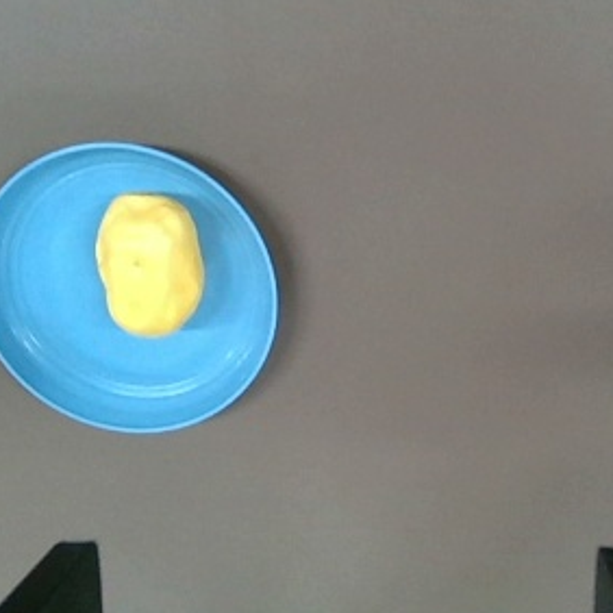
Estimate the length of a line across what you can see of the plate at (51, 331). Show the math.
Real span ≈ 19.6 cm
Edges: (124, 144), (124, 431)
Span in the image = 431 - 144 = 287 px
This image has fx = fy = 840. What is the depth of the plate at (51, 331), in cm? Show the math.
Depth = focal length · real span / span in the image = 840 · 19.6 / 287 = 57.4 cm
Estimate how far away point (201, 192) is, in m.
0.537
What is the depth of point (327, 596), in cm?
63.1
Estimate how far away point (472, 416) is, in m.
0.584
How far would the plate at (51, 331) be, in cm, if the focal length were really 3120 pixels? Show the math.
Depth = focal length · real span / span in the image = 3120 · 19.6 / 287 = 213.1 cm
